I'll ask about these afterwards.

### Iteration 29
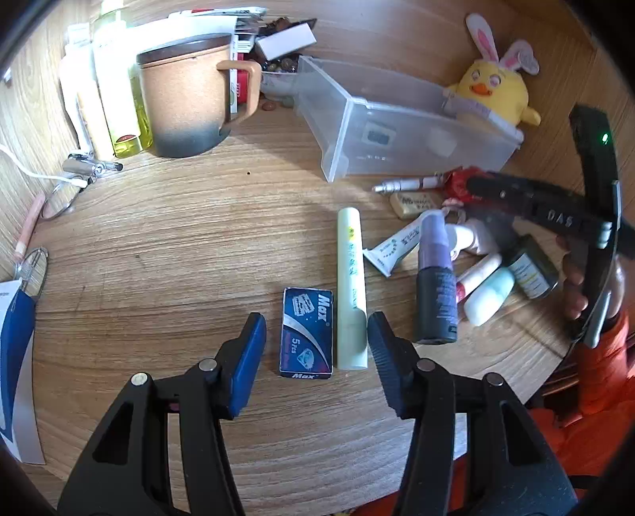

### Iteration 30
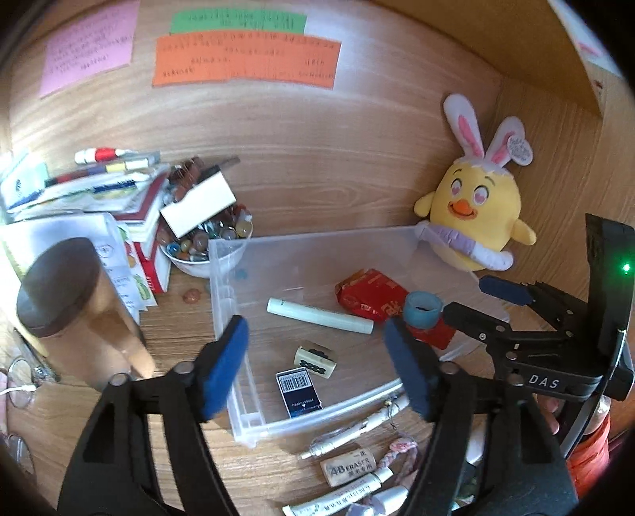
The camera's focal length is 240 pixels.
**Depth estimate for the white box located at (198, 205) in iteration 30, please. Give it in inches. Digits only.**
8.3

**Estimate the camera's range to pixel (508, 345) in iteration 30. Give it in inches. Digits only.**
4.1

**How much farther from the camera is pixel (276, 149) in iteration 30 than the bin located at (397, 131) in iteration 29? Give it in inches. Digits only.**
4.0

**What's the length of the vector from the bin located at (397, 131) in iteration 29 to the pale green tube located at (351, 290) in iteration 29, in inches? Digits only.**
5.4

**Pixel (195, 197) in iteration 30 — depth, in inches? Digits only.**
8.1

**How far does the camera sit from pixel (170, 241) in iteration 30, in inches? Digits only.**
8.6

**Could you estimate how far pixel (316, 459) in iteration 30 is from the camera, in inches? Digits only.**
5.6

